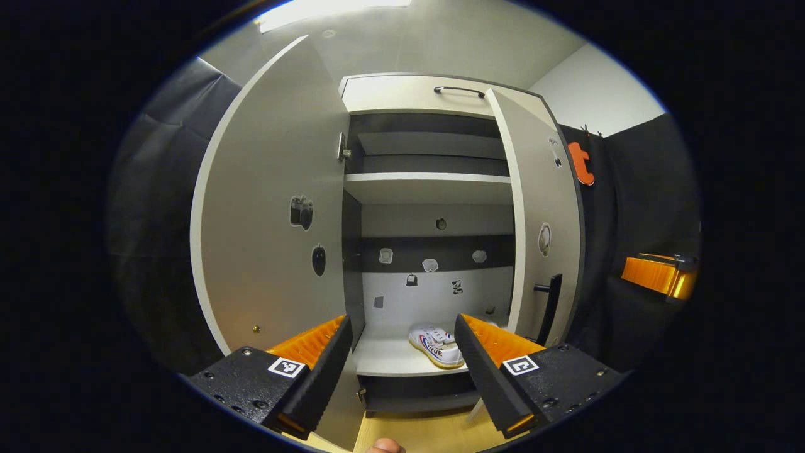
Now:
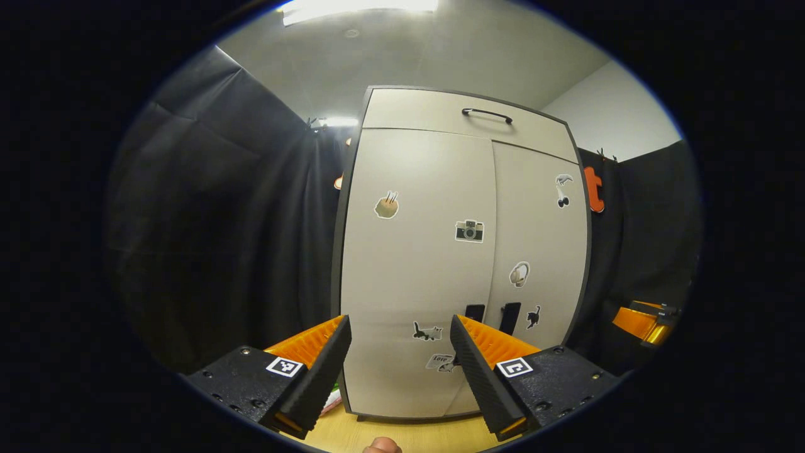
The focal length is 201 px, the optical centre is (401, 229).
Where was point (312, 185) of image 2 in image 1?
hidden
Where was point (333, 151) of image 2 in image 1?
hidden
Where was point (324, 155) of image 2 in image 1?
hidden
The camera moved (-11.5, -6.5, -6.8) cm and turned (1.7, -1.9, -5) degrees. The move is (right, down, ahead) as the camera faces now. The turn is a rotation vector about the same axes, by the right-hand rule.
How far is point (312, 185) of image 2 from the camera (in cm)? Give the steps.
In image 1: hidden, so can't triangulate
Estimated depth: about 65.2 cm
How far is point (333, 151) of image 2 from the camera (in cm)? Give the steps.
In image 1: hidden, so can't triangulate
Estimated depth: about 66.0 cm
